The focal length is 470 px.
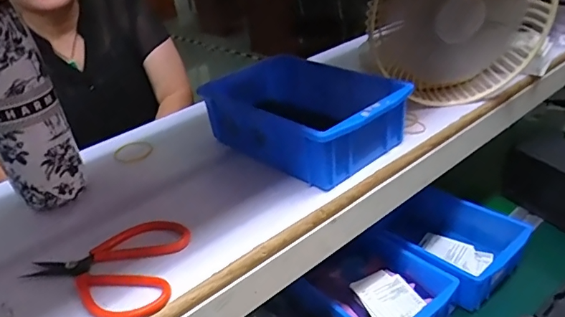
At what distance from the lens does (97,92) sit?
3.207ft

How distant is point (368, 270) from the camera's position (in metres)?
0.613

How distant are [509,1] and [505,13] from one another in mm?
20

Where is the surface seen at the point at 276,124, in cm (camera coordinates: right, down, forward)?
(-0.6, -3.1, 43.7)

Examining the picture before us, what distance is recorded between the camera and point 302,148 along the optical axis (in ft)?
1.387

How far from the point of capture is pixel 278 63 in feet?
1.848

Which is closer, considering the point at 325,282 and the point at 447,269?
the point at 447,269

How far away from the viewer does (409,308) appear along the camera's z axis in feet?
1.773

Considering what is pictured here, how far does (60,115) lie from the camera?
433 mm

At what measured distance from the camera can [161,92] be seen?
1.016 metres

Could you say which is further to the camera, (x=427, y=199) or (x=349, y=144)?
(x=427, y=199)

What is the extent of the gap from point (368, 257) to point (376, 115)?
0.263 m

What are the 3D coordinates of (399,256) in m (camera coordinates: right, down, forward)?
(0.149, 0.124, 0.589)

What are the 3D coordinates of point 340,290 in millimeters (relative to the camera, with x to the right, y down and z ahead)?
(76, 171, 604)

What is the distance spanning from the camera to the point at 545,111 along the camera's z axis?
892mm

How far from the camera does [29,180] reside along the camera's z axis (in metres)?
0.430

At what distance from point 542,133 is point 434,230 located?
340 millimetres

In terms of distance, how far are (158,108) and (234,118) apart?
58.2cm

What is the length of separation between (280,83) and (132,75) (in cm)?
53.4

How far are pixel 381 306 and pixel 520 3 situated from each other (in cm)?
38.2

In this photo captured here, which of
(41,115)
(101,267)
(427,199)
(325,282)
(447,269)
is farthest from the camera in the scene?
(427,199)

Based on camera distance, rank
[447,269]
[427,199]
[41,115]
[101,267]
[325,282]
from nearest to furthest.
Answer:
[101,267] < [41,115] < [447,269] < [325,282] < [427,199]

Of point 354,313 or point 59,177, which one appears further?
point 354,313
